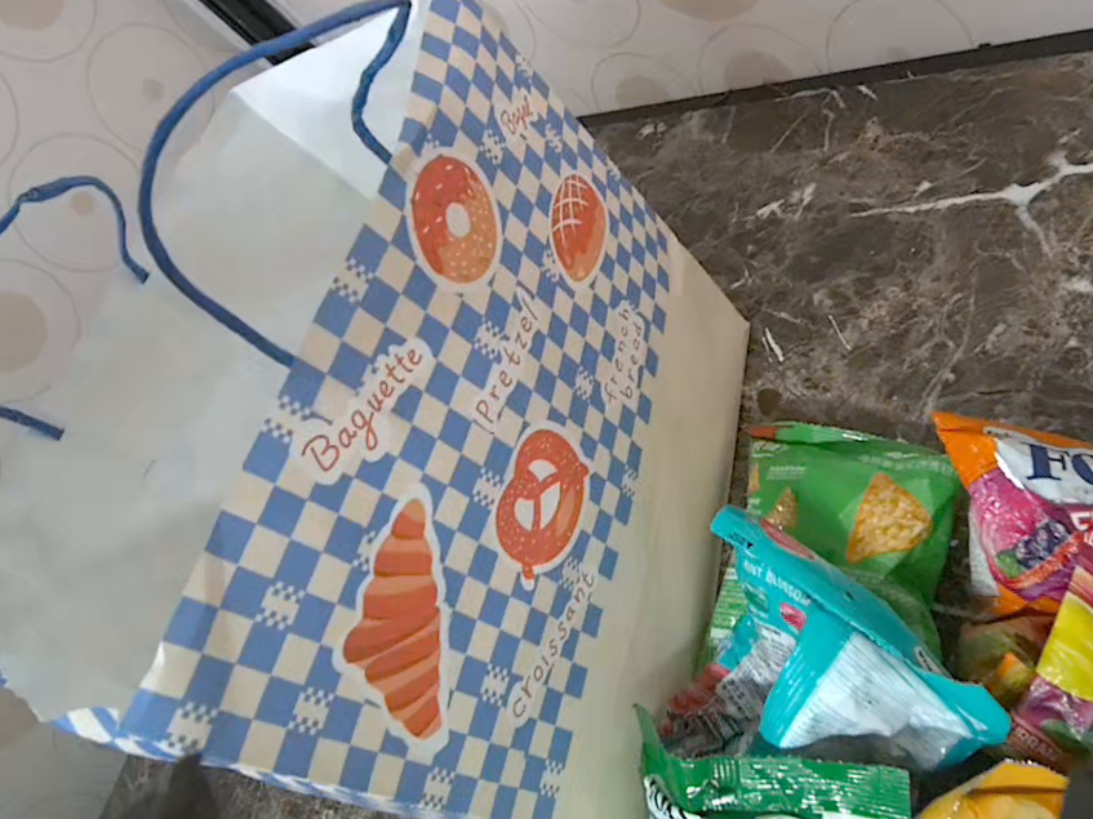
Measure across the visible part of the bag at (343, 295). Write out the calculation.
Actual span ≈ 25.6 cm
Endpoints: (238, 769), (410, 0)
Span in pixels = √((410 − 238)² + (769 − 0)²) = 788 px
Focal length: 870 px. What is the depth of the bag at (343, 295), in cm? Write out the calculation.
Depth = focal length × actual span ÷ span in pixels = 870 × 25.6 ÷ 788 = 28.3 cm
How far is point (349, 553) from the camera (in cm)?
26.5
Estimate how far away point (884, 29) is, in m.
0.60
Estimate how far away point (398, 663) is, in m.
0.28
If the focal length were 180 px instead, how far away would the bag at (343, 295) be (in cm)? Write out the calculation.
Depth = focal length × actual span ÷ span in pixels = 180 × 25.6 ÷ 788 = 5.8 cm
